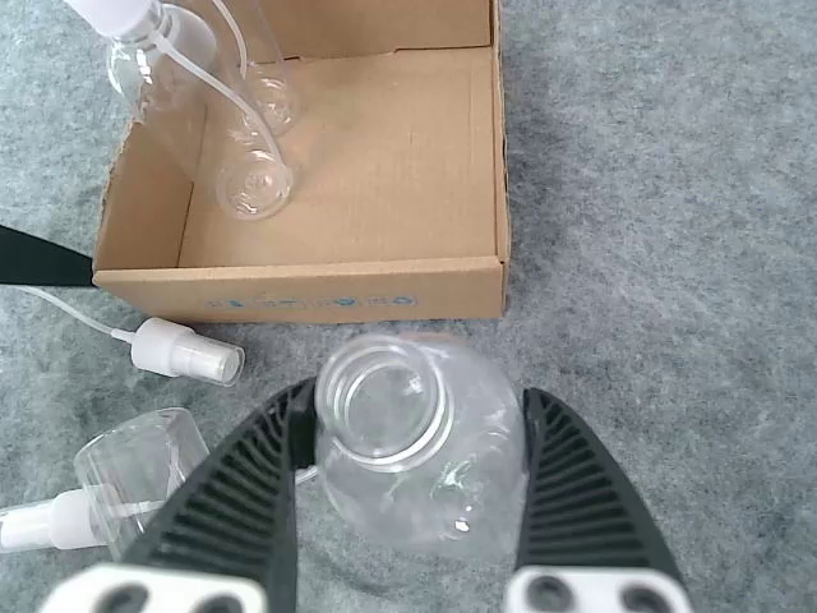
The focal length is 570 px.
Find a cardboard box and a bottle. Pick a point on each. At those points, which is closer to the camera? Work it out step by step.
Cardboard box: pixel (389, 230), depth ≈ 34.4 cm
Bottle: pixel (421, 446), depth ≈ 12.6 cm
Depths: 12.6 < 34.4
Closer to the camera: bottle
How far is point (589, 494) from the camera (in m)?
0.099
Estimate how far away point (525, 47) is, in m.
0.382
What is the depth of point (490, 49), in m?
0.374
